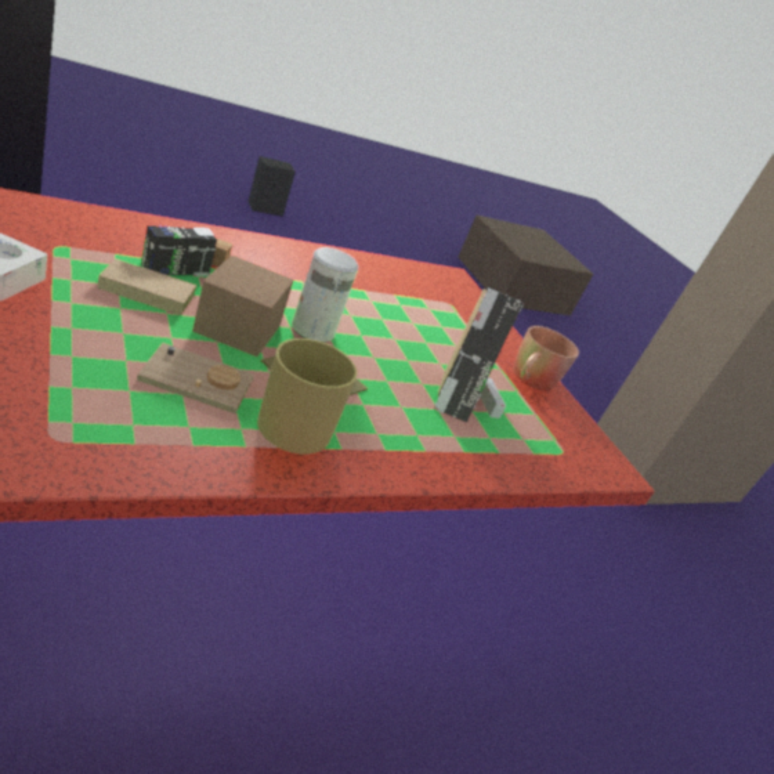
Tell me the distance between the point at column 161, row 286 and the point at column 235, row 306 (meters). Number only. 0.129
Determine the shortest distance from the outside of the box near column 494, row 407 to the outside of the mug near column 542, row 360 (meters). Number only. 0.063
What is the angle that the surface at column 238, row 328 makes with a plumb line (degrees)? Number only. 0
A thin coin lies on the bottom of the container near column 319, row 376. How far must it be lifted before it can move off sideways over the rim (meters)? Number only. 0.093
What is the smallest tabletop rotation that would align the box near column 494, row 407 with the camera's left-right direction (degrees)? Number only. 78
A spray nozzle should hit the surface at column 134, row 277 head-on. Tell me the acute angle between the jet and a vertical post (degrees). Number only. 0
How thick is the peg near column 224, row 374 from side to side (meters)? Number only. 0.039
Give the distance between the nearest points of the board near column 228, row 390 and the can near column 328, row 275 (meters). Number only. 0.143
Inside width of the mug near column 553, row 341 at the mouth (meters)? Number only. 0.083
